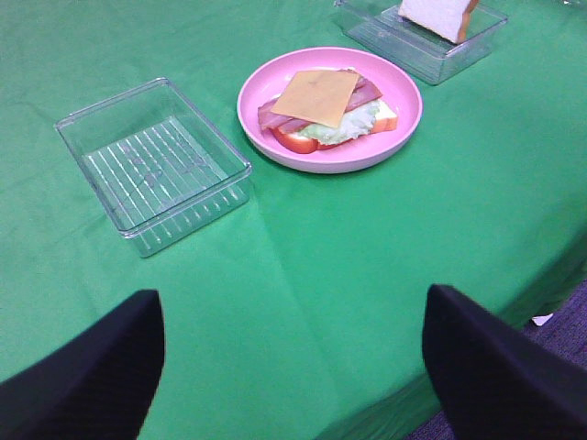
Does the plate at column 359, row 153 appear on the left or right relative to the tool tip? Right.
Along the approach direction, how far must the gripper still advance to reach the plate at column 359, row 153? 0.382 m.
